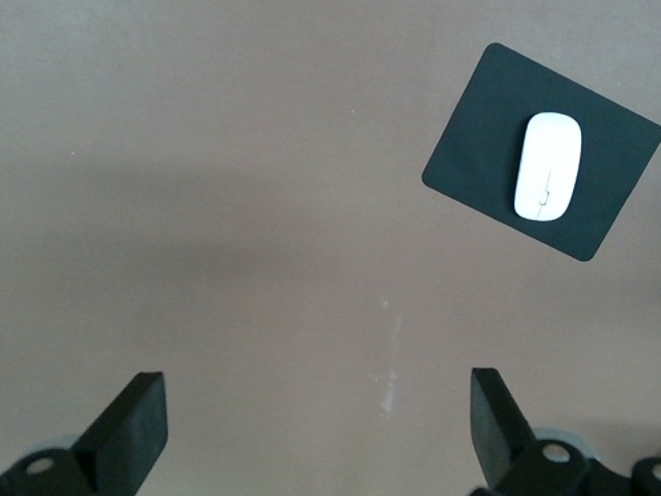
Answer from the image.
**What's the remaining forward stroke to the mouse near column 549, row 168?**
36.8 cm forward.

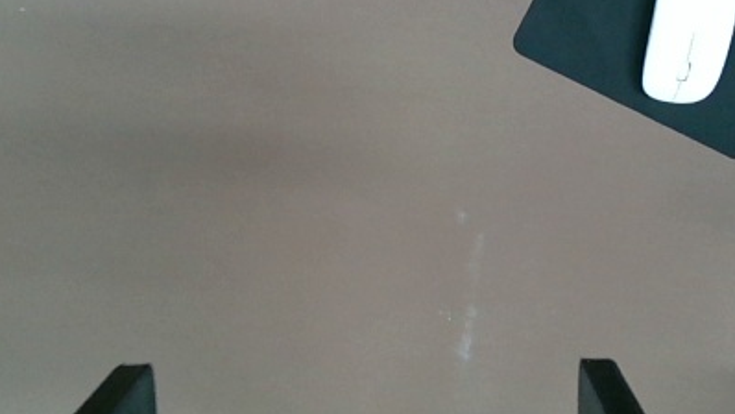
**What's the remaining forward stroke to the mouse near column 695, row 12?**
36.1 cm forward.

